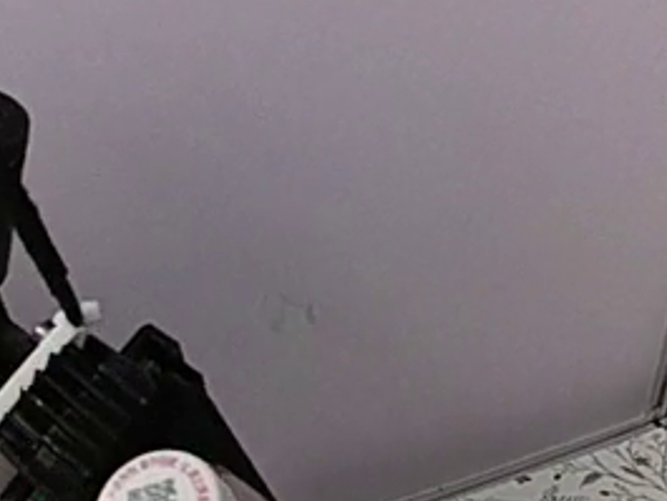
### distance from camera to point [499, 172] in millimetres? Digits only.
719

### Could you check which is nearer to the camera, point [195, 484] or point [441, 39]?
point [195, 484]

### Judge whether point [439, 454] lies more than 1000 millimeters away from the camera. Return a boolean.
False

### Along the viewing direction, how far away is point [585, 39] in millimetres? Digits only.
694

### What's the camera's distance to point [509, 489] in millimetres? Digits only.
794

### Find the depth of point [353, 147]. (Unit: millimetres) Digits only.
654

### How much distance lies between point [509, 489] and point [195, 484], point to point in millimetres? Digits only.
681

